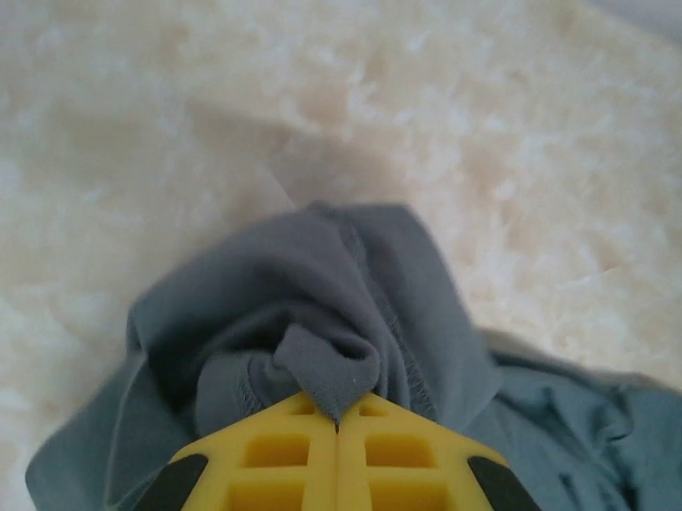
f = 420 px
From where this photo was taken, how far away is pixel (147, 277)?
1: 4.5 inches
2: 9.7 inches
2: 9.7 inches
From where this photo was taken, how far away is pixel (444, 170)?
1: 12.5 inches
2: 24.5 inches
1: 12.5 inches
From where this photo was taken, how far away is pixel (493, 181)?
1: 34.7 inches
2: 12.8 inches
3: 21.1 inches
2: 12.8 inches
From where this photo was taken, how far away is pixel (326, 433)?
1: 2.8 inches
2: 1.6 inches
1: 2.8 inches
